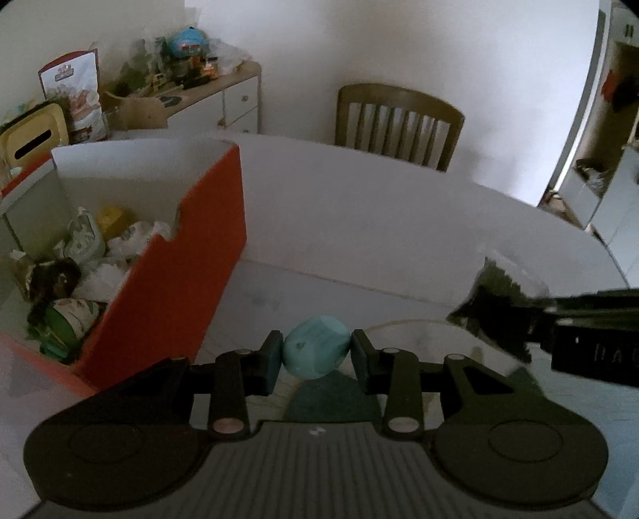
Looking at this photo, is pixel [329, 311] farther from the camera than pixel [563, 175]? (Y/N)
N
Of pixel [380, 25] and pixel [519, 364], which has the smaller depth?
Going with pixel [519, 364].
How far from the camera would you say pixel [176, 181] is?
It's roughly 256 millimeters from the lens.
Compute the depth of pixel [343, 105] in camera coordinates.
About 902 millimeters.
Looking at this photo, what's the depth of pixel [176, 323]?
Close to 168 millimeters.
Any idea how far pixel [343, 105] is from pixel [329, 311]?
I get 875 millimeters.
